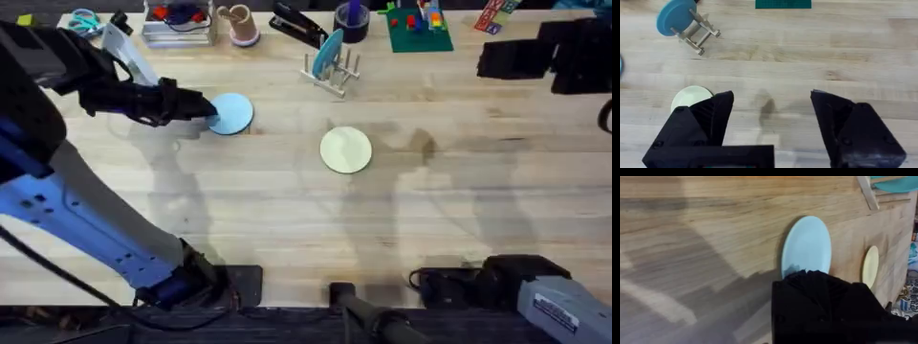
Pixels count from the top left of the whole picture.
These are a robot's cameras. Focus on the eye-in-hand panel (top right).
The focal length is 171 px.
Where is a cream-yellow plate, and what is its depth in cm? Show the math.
Position in the image: (690, 99)
Edge pixels: (672, 103), (706, 89)
Size in the image = √((706 − 672)² + (103 − 89)²) = 37 px
Physical size ≈ 9.8 cm
Distance = focal length × physical size ÷ size in the image = 171 × 9.8 ÷ 37 = 45.3 cm
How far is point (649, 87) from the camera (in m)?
0.457
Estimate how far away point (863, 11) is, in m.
0.475
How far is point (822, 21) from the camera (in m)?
0.474
